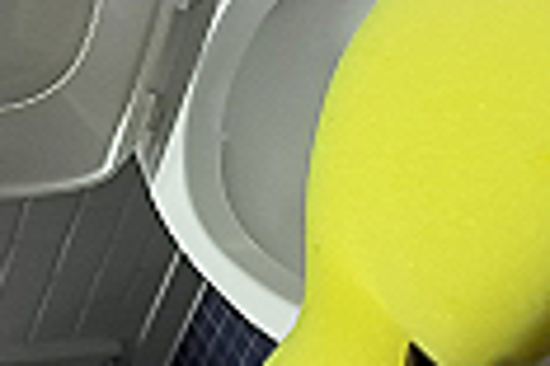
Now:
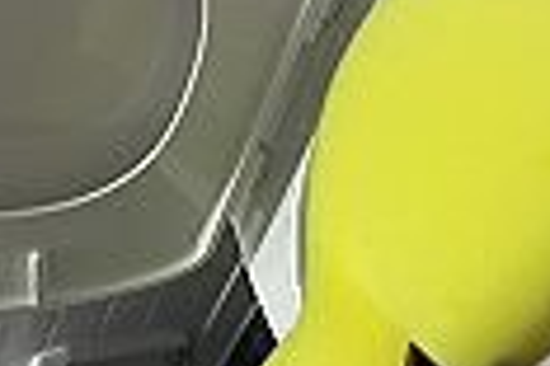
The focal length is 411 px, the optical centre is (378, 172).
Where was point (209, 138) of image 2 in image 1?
[107, 75]
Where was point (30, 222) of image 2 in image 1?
out of view
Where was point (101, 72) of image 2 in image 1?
[23, 24]
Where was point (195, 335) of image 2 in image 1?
[130, 345]
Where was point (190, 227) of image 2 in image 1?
[96, 148]
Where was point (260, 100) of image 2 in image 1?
[145, 49]
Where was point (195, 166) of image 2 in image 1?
[97, 97]
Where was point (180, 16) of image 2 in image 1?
out of view
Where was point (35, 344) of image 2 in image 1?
out of view
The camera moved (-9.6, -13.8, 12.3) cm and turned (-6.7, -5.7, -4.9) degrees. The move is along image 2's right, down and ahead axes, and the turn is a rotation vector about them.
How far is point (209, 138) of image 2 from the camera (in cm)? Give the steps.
Match in image 1: (107, 75)
Lens distortion: small
Corrected for the turn = (107, 75) rotated by (6.7, 5.7, 4.9) degrees = (164, 9)
Parallax in y = 9 - 138 = -129 px
Pixels from centre = 9 - 172 = -163 px
Depth = (focal length × move down - pixels from centre × move ahead) / parallax = (411 × (-13.8) - (-163) × 12.3) / (-129) = (-5671.8 - (-2004.9)) / (-129) = -3666.9 / (-129) = 28.4 cm
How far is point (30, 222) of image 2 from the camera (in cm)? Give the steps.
Match in image 1: out of view, so can't triangulate
Depth ≈ 24.9 cm
